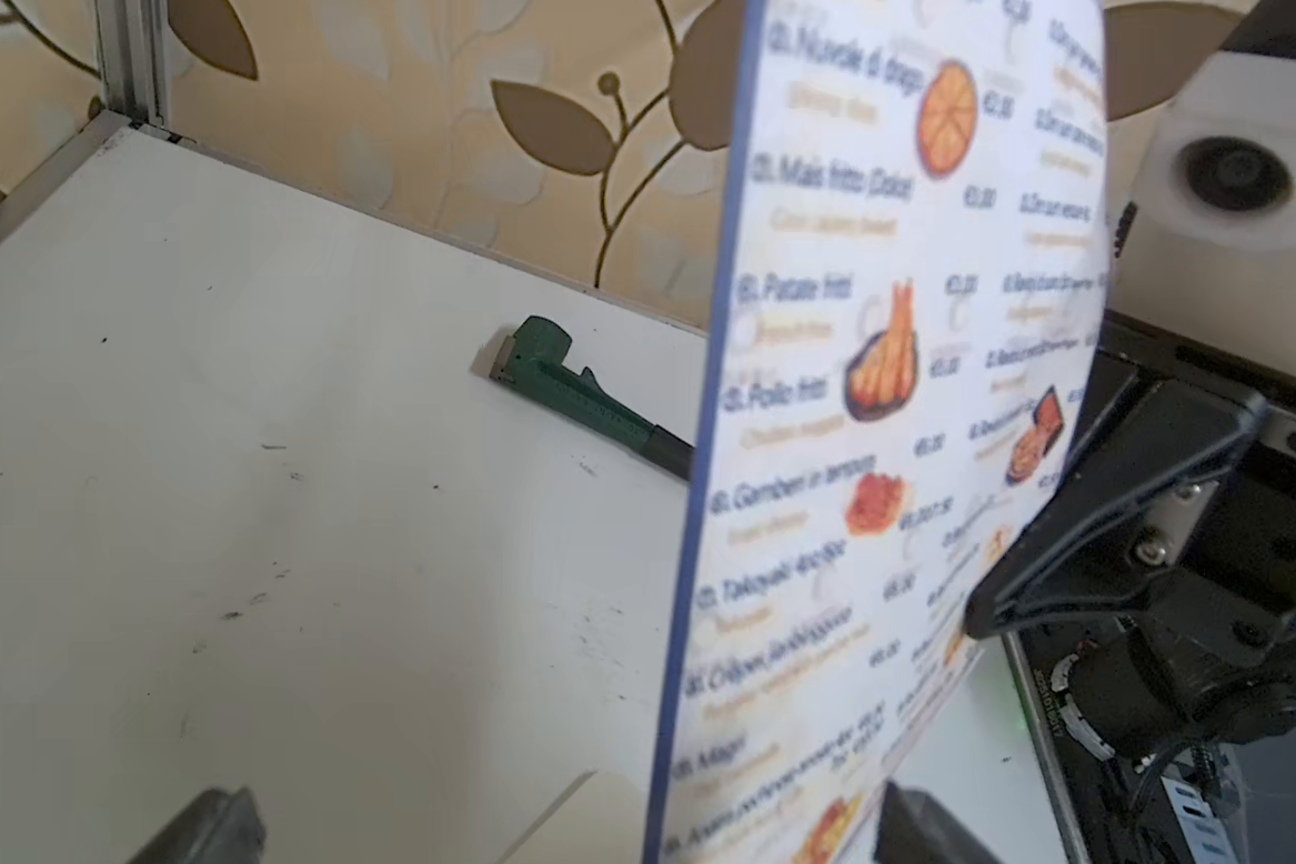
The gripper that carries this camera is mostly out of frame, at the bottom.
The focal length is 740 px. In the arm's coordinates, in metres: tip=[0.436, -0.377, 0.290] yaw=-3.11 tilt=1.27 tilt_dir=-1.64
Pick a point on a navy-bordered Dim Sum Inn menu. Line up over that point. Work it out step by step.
Navy-bordered Dim Sum Inn menu: pixel (915, 245)
Going straight down, the gripper lands: below the image
Error right in the image ≈ 0.030 m
Error up in the image ≈ 0.050 m
Image right, in the arm's axes = (cos(yaw), sin(yaw)) = (cos(-3.11), sin(-3.11)) = (-1.000, -0.032)
Image up, in the arm's axes = (-sin(yaw), cos(yaw)) = (0.032, -1.000)
Move = error right · image right + error up · image up = 0.030 · (-1.000, -0.032) + 0.050 · (0.032, -1.000) = (-0.028, -0.051) m
Goal = tip + move = (0.436, -0.377) + (-0.028, -0.051) = (0.408, -0.428) m
Distance to move = √((-0.028)² + (-0.051)²) = 0.058 m
Lined up to begin with (within 0.02 m)? 0.058 ≥ 0.02, so no
